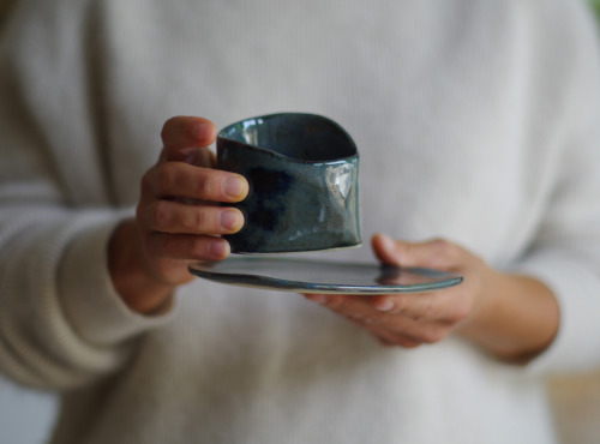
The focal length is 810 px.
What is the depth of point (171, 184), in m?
0.469
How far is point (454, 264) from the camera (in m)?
0.600
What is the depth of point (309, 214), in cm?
46.3
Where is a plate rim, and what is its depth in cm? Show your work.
Pixel: (316, 286)
Edges: (189, 269), (462, 281)
Span in the image = sqrt((462 - 189)^2 + (281 - 269)^2) = 273 px
Actual span ≈ 14.3 cm
Distance from the camera = focal length * actual span / span in the image = 810 * 14.3 / 273 = 42.4 cm
